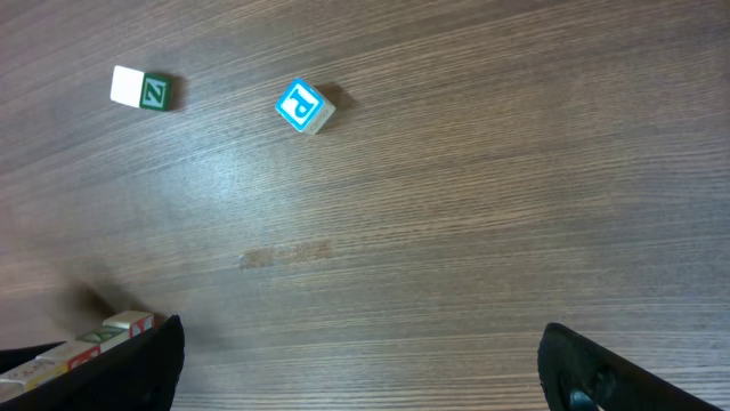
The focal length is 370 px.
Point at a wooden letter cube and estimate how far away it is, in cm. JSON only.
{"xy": [305, 107], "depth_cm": 27.5}
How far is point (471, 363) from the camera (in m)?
0.297
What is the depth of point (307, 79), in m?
0.303
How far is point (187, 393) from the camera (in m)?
0.365
